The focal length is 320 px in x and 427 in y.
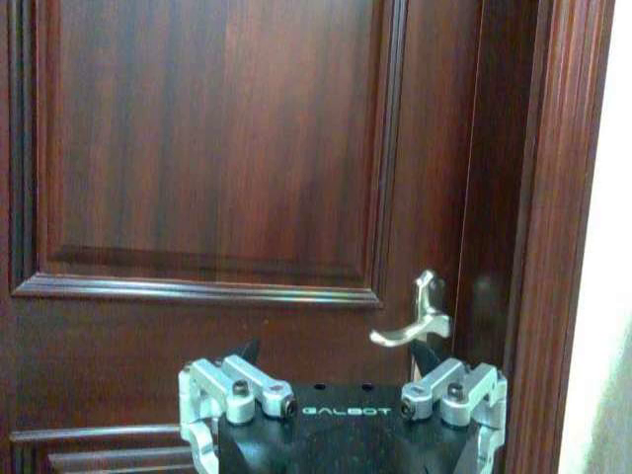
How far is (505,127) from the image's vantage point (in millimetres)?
431

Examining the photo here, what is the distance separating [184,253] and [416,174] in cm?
34.0

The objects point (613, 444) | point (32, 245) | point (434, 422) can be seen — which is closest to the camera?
point (434, 422)

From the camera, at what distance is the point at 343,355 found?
1.572 feet

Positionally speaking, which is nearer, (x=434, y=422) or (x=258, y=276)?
(x=434, y=422)

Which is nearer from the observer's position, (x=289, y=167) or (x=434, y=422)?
(x=434, y=422)

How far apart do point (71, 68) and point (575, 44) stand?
0.602 metres

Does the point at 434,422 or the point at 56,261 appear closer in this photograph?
the point at 434,422

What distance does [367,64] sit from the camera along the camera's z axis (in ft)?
1.513

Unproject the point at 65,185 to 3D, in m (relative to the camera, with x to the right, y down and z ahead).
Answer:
(-0.316, -0.050, 0.397)

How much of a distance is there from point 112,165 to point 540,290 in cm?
54.9

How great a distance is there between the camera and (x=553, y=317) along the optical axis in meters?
0.399

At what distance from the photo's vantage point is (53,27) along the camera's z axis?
0.383m

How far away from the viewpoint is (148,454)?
436 mm

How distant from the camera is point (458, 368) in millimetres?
154

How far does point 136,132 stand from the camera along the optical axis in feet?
1.344

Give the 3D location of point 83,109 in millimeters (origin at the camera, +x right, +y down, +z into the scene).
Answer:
(-293, -120, 396)

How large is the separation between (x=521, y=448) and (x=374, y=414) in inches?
15.26

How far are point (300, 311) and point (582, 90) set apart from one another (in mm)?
406

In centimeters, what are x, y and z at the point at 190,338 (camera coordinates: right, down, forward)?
(-17.6, 10.0, 43.3)

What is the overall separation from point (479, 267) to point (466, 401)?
36.7 centimetres

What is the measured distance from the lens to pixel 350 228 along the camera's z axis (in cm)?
47.3

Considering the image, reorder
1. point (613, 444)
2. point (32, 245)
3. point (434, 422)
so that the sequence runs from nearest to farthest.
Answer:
point (434, 422), point (32, 245), point (613, 444)
